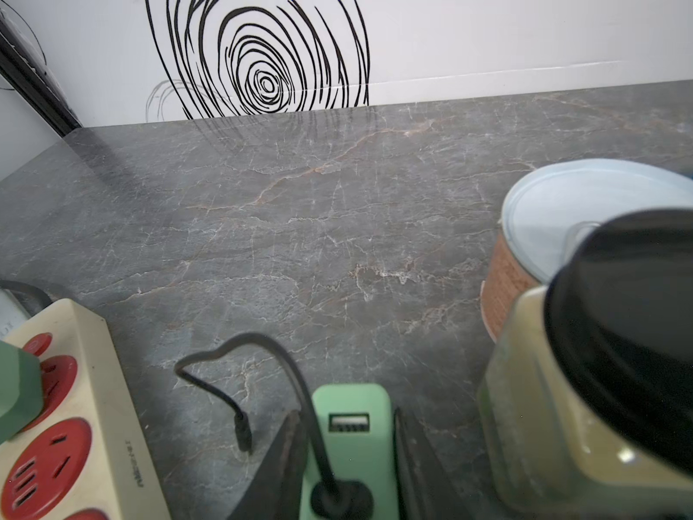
Depth to the green adapter near <360, 450>, please.
[1] 4 cm [2] 34 cm [3] 8 cm [4] 17 cm
-> [3]
How far is point <613, 137> from me, looking through this camera?
[1] 12 cm [2] 22 cm
-> [2]
Is it more than 10 cm from the camera to point <477, 112>?
[1] Yes [2] No
-> [1]
What's the straight distance from point <613, 137> over to the green adapter near <360, 450>?
[1] 29 cm [2] 91 cm [3] 51 cm
-> [1]
How much distance separates the camera from point <346, 77>?
[1] 57 cm [2] 37 cm
-> [2]
